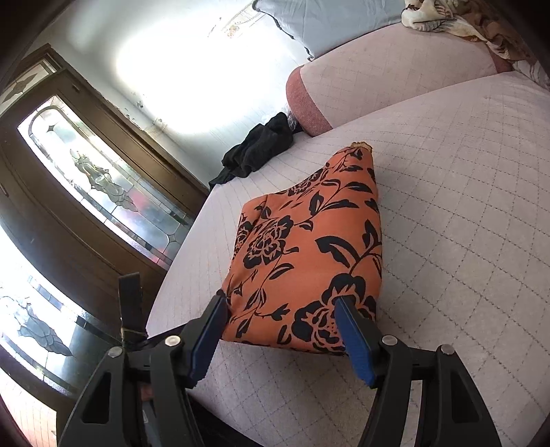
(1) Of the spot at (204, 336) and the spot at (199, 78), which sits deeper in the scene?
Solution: The spot at (199, 78)
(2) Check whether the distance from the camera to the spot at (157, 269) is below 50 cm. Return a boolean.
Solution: False
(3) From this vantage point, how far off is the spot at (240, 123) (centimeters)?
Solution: About 97.8 cm
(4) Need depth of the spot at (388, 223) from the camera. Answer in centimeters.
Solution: About 25.3 cm
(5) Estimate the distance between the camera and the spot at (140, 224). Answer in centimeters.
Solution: About 96.9 cm
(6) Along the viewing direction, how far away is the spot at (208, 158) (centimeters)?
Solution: About 123.4 cm
